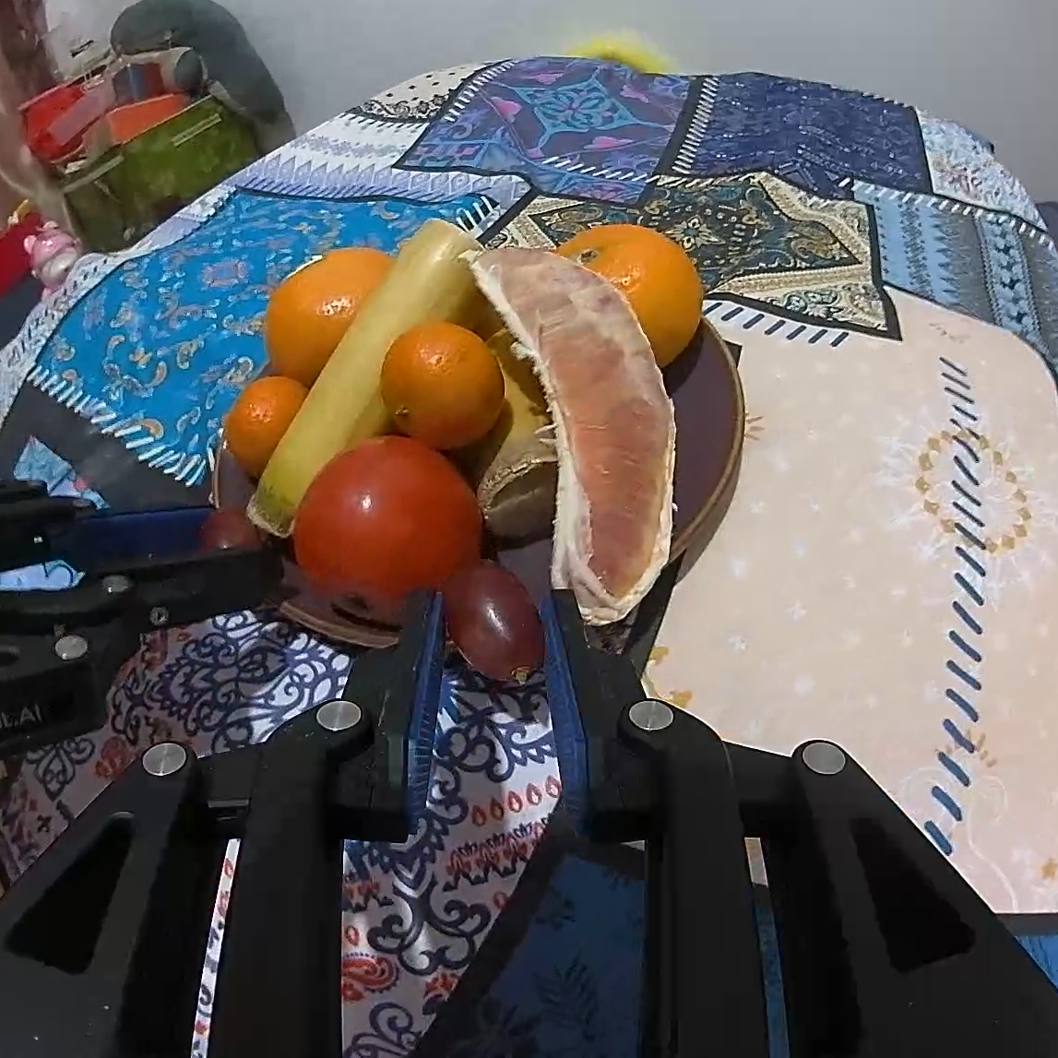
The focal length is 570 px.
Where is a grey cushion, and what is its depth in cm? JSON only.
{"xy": [242, 56], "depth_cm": 109.7}
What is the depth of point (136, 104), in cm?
100.5
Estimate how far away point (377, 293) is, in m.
0.170
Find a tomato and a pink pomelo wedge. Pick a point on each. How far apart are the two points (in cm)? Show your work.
Tomato: at (388, 513), depth ≈ 13.1 cm
Pink pomelo wedge: at (614, 432), depth ≈ 14.1 cm
Difference in the image plane ≈ 5.8 cm
Depth difference = 14.1 - 13.1 = 1.0 cm
Straight-line distance = sqrt(difference in the image plane^2 + depth difference^2) = sqrt(5.8^2 + 1.0^2) = 5.9 cm
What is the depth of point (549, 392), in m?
0.141
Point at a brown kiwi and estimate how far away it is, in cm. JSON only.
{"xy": [516, 486], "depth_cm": 14.9}
